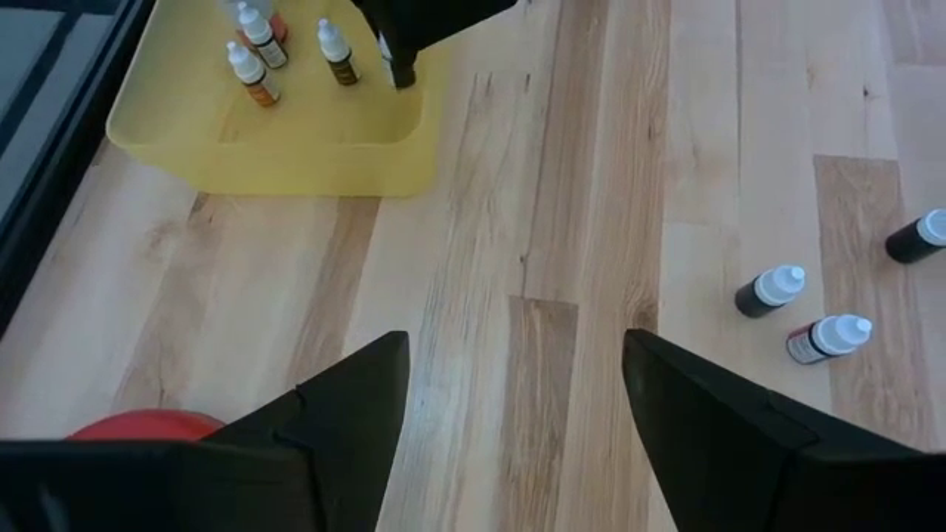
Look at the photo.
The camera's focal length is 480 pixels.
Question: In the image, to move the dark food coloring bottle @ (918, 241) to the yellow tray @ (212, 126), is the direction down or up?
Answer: Up

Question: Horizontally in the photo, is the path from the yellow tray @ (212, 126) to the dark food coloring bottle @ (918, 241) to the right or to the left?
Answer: Right

